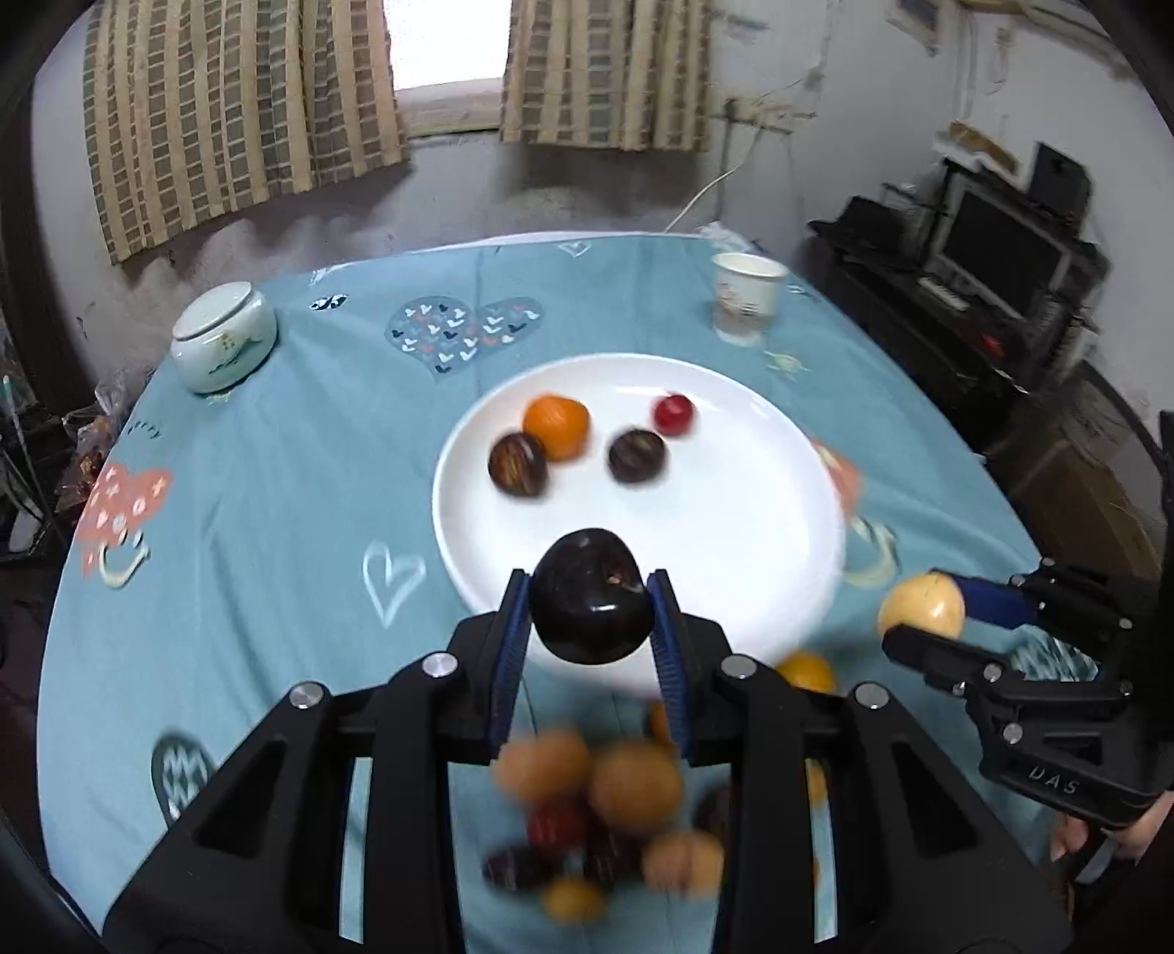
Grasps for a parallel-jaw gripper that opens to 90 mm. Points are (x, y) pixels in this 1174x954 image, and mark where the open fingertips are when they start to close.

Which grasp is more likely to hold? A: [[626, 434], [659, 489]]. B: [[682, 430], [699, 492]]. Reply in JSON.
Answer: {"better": "A", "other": "misses"}

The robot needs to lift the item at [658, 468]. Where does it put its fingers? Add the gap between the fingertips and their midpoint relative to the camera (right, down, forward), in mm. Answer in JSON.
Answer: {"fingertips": [[597, 463], [675, 470]], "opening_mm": 54, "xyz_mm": [34, 1, 307]}

